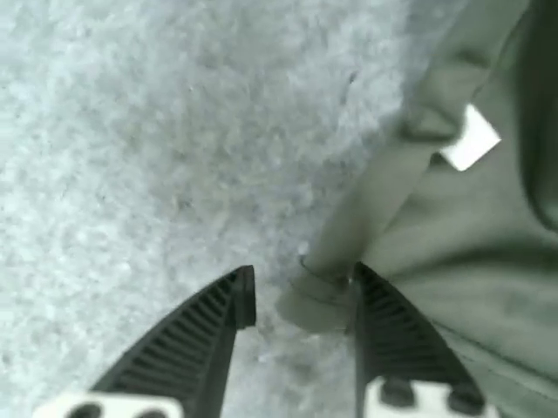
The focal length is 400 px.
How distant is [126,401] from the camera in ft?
0.245

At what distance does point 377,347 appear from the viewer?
0.091 meters

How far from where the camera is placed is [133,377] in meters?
0.086

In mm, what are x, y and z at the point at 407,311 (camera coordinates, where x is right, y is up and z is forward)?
(36, -28, 105)

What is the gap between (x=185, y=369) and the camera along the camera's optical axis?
0.089 m

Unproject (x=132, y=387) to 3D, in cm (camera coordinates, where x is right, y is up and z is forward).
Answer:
(-2.9, -3.8, 8.4)

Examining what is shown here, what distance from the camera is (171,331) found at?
100 millimetres

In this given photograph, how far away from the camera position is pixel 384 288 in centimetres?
11.4

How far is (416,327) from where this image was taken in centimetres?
9.8

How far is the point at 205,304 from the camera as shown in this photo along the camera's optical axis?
0.111m

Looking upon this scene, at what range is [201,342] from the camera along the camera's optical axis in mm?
97
